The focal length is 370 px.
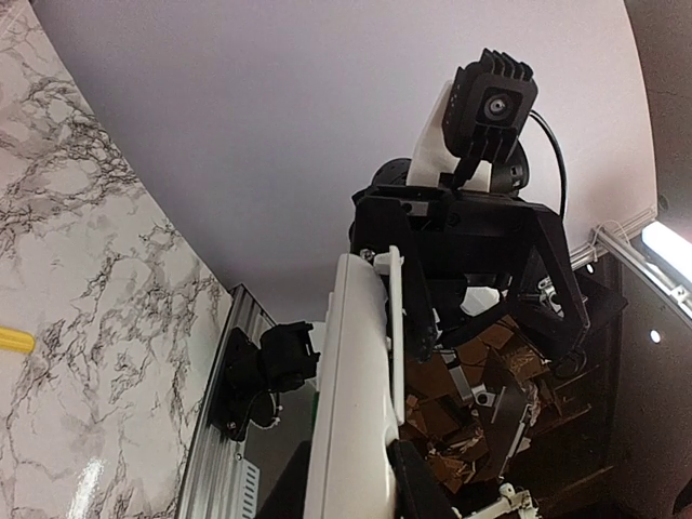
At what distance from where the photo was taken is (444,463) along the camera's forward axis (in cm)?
295.7

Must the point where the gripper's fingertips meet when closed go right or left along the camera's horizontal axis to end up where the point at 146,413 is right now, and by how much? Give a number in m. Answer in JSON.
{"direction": "left", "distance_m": 0.237}

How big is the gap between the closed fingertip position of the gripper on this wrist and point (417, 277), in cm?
7.4

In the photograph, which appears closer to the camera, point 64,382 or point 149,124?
point 64,382

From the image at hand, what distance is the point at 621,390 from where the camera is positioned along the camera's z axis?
3.339m

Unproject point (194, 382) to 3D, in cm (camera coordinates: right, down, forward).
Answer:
(-21.7, 15.7, 45.0)

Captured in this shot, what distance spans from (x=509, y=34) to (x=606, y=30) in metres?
0.216

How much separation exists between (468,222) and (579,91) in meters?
0.571

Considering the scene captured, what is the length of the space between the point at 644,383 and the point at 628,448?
3.842 feet

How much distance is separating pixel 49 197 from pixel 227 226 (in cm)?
33.2

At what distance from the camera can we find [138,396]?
0.352 metres

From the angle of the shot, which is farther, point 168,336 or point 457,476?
point 457,476

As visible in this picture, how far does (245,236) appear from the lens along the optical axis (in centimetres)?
64.3

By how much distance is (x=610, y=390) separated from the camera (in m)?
3.565

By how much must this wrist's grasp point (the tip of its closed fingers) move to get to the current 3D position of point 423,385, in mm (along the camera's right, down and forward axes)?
(518, 821, 2478)

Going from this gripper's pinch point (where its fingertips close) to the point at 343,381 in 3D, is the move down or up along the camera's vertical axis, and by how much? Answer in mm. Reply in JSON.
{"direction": "up", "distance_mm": 25}

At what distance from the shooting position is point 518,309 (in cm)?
19.7

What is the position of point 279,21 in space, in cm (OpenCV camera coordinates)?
(-11.2, -37.4, 46.3)

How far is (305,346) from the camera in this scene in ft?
1.592

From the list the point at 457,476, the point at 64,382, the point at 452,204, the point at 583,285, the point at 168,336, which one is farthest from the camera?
the point at 457,476

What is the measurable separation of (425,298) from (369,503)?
8.6 centimetres

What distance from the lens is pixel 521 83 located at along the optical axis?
0.139m

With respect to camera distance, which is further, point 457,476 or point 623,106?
point 457,476

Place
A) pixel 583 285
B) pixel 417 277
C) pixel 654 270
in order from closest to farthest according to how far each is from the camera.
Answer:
1. pixel 417 277
2. pixel 654 270
3. pixel 583 285

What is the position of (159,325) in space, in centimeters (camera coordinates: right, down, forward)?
(-26.0, 7.9, 44.0)

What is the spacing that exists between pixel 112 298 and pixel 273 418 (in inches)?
12.69

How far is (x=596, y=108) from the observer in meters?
0.546
